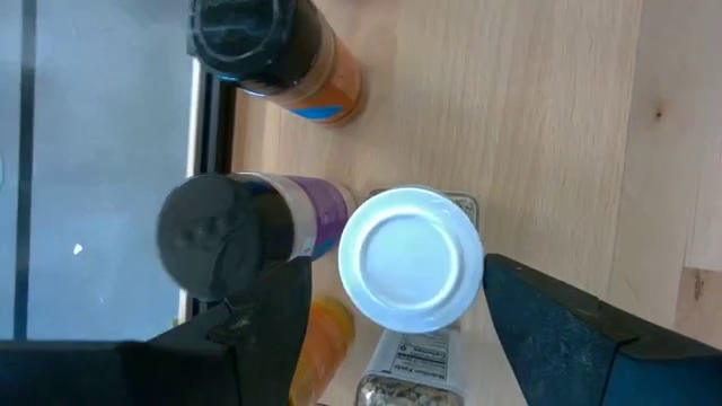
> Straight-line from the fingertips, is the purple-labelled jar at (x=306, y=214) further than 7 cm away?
no
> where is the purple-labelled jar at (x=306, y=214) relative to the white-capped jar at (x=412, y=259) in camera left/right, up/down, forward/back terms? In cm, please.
left by 3.8 cm, up by 1.2 cm and forward by 4.1 cm
